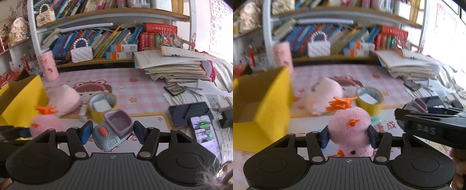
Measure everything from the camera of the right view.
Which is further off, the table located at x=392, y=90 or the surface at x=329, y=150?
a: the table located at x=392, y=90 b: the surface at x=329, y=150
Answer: a
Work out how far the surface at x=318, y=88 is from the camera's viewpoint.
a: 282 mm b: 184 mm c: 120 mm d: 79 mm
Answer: a
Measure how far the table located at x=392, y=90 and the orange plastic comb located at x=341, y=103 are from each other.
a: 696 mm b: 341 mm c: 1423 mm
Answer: b
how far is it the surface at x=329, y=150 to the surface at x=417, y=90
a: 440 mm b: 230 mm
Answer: a
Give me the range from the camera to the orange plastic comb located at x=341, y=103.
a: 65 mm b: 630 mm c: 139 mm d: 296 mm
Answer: c
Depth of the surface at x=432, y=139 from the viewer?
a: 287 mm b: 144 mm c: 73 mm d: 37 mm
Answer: c
